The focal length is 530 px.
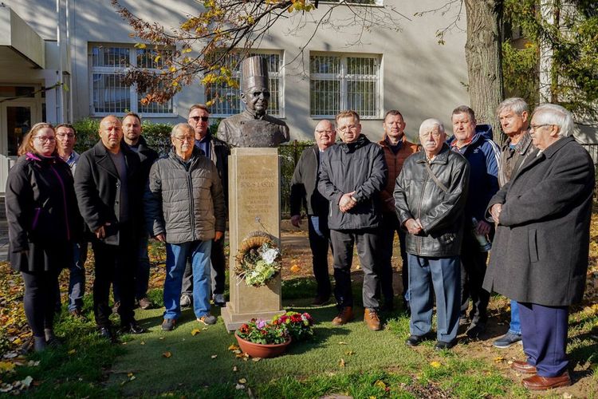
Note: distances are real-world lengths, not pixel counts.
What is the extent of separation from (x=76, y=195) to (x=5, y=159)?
10.4m

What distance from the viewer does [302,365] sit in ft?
14.4

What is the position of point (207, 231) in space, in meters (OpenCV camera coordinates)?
(-0.90, 0.31, 5.24)

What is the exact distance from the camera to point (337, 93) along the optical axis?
1611 centimetres

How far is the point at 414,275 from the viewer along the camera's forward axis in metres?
4.77

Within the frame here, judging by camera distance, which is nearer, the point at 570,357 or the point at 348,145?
the point at 570,357

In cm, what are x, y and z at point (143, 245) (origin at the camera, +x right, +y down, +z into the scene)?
(-169, 50, 582)

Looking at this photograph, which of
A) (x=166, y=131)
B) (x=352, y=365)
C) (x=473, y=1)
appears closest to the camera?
(x=352, y=365)

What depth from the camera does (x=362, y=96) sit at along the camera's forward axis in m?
16.3

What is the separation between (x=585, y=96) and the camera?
493 inches

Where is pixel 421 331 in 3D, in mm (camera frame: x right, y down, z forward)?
(1108, 1194, 4824)

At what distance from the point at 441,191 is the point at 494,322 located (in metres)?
1.79

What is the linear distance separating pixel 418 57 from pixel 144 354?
14030 mm

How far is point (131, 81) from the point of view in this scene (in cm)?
1044

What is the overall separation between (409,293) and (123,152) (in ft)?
9.98

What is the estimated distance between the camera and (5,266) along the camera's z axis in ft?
25.6

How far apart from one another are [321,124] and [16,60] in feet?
31.3

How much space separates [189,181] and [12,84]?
39.4 ft

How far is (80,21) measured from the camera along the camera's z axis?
13.9 metres

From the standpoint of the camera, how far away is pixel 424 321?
4.83m

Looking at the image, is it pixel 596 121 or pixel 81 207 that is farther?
pixel 596 121

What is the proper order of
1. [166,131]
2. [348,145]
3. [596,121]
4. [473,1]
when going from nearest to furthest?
[348,145] → [473,1] → [166,131] → [596,121]

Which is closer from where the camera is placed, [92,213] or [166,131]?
[92,213]
